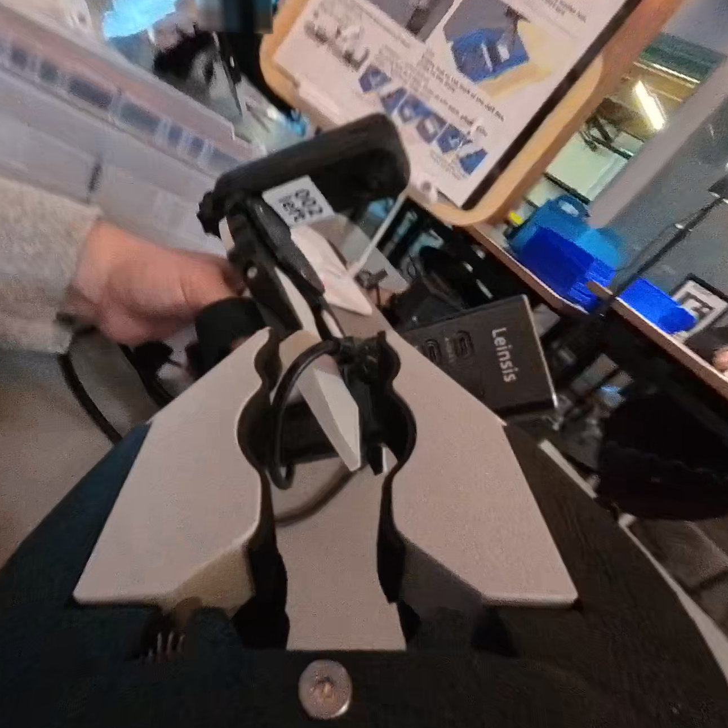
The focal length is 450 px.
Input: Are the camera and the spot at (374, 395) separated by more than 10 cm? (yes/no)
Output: Yes
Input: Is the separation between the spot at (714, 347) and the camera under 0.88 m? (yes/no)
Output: No
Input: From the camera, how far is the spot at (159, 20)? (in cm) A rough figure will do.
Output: About 63 cm
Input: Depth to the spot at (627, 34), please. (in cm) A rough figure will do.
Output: About 238 cm
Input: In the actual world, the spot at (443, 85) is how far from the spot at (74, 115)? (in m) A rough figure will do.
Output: About 0.40 m
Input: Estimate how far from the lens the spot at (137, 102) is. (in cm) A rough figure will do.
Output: About 44 cm
